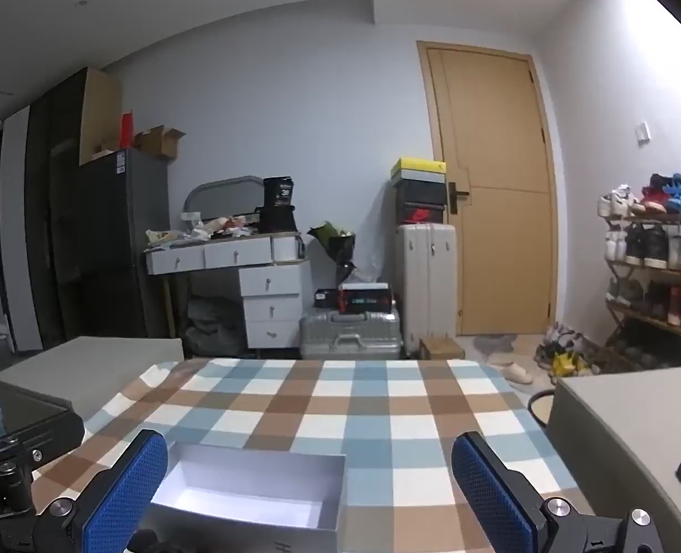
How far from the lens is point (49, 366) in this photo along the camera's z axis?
54.5cm

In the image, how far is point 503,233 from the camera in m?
2.130

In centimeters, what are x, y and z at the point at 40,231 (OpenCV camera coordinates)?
(-231.1, -48.9, 189.1)

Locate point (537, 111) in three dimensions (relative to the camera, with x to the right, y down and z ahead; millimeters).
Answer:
(1443, -1274, 1996)

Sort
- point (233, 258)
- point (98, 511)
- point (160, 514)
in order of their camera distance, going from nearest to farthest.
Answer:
1. point (98, 511)
2. point (160, 514)
3. point (233, 258)

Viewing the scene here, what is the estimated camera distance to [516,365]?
149.7 centimetres

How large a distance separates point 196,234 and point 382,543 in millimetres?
1898

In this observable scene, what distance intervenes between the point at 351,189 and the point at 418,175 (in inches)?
21.14

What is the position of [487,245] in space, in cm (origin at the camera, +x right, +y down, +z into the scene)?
(98.6, -23.6, 215.1)

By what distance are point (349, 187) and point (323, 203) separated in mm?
193

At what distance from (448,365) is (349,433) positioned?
0.301 meters

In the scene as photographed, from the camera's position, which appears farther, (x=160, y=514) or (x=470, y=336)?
(x=470, y=336)

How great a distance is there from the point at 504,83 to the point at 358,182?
1.381 m

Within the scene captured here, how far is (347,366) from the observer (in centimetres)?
65.9

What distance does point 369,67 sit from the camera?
6.752 feet

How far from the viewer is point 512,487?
2.70 inches

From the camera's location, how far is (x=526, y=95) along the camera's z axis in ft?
6.534

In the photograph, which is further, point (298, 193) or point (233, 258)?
point (298, 193)

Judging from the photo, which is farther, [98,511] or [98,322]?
[98,322]

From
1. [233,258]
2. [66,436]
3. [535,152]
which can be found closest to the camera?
[66,436]

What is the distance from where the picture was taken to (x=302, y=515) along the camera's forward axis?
263mm

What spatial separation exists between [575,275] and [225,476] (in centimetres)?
242.9

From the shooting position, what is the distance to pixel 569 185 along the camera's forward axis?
6.408 feet
